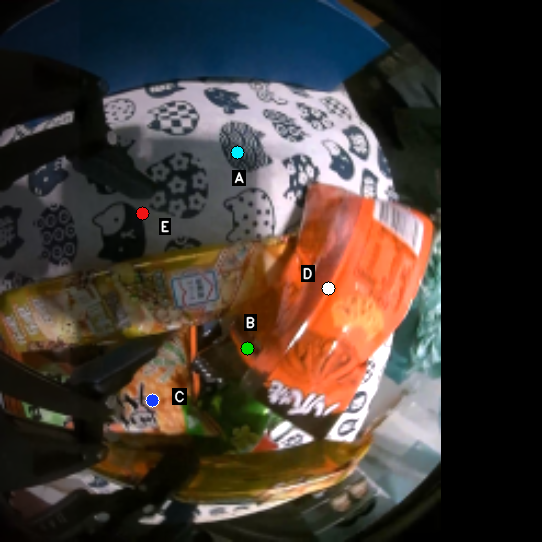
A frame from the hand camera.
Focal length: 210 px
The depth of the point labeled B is 9 centimeters.
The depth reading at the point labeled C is 9 centimeters.
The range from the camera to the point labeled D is 7 centimeters.
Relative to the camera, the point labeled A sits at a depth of 12 centimeters.
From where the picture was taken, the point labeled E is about 12 centimeters away.
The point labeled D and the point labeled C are 10 centimeters apart.
